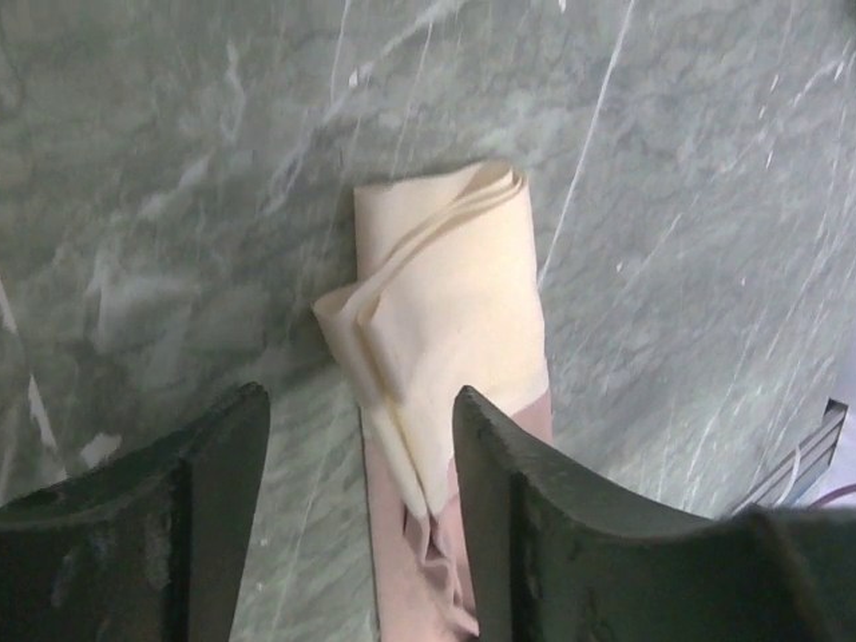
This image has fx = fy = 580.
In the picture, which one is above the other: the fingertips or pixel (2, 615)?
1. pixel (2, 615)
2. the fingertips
2.
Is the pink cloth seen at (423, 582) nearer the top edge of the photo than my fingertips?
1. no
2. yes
1.
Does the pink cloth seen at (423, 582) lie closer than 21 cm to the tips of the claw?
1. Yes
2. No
1.
